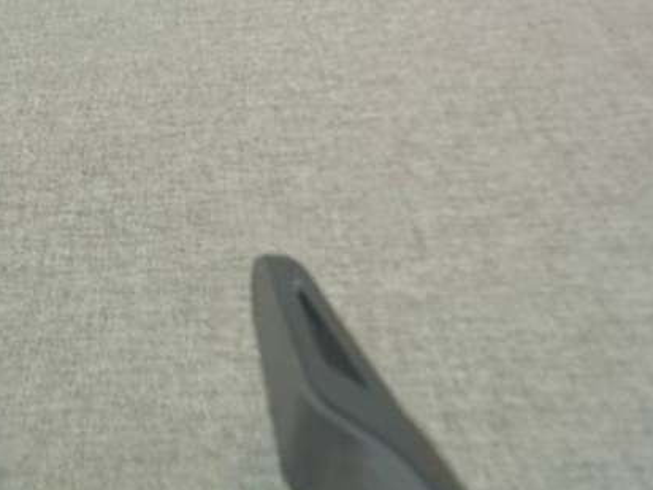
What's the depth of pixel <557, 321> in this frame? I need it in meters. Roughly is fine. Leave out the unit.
0.16

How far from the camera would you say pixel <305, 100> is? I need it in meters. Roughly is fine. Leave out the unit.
0.21

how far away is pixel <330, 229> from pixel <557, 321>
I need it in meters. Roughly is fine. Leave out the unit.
0.05

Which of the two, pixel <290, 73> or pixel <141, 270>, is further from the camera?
pixel <290, 73>

